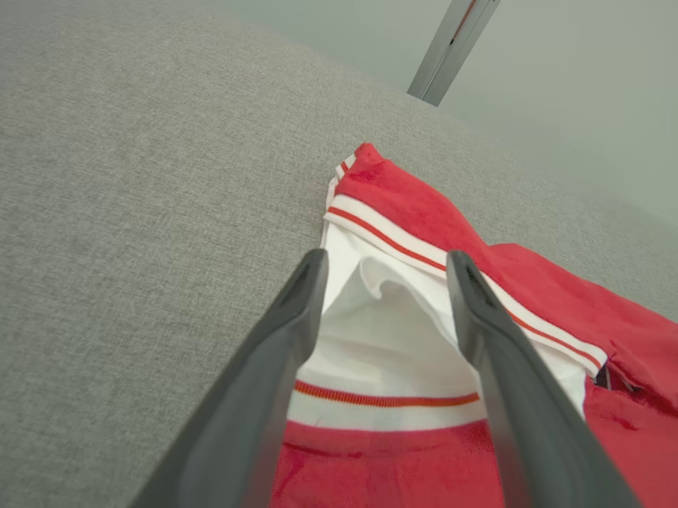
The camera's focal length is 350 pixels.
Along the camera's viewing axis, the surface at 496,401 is 6.8 centimetres out.
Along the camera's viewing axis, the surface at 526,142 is 71.3 centimetres out.
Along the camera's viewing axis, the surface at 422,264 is 18.2 centimetres out.
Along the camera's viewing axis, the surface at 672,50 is 53.7 centimetres out.
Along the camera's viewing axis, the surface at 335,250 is 18.1 centimetres out.
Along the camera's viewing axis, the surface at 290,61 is 32.4 centimetres out.
